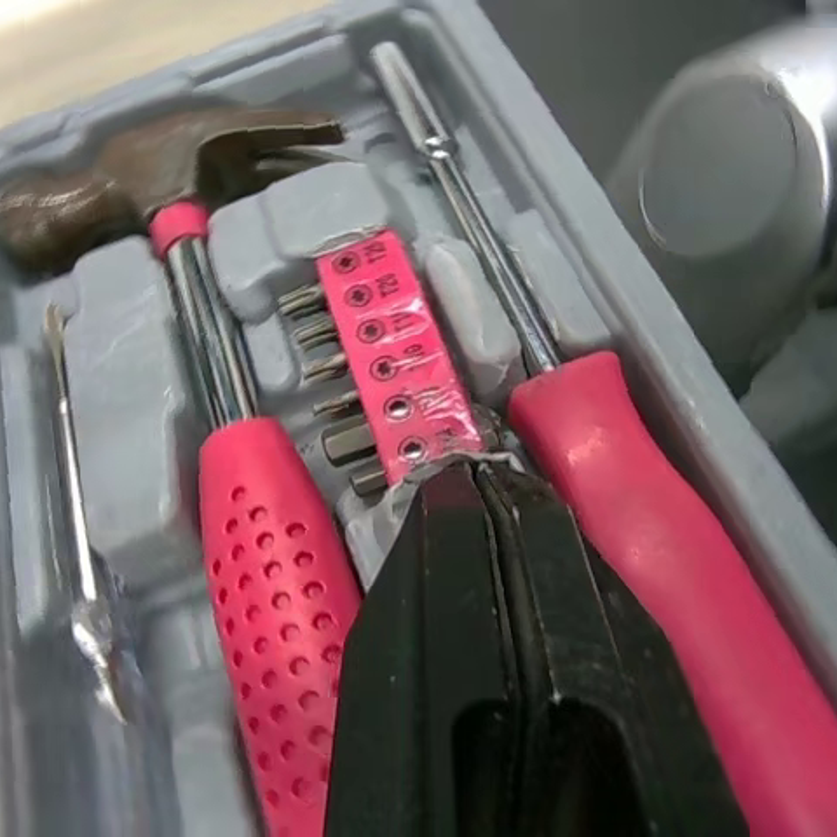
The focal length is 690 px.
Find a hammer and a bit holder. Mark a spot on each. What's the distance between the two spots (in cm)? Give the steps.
Hammer: pixel (265, 576), depth ≈ 9.2 cm
Bit holder: pixel (382, 358), depth ≈ 10.4 cm
Offset across the image ≈ 3.4 cm
Depth offset = 10.4 − 9.2 = 1.2 cm
Distance = √(offset across the image² + depth offset²) = √(3.4² + 1.2²) = 3.6 cm
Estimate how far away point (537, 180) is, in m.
0.113
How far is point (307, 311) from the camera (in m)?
0.118
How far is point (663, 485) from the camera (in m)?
0.086
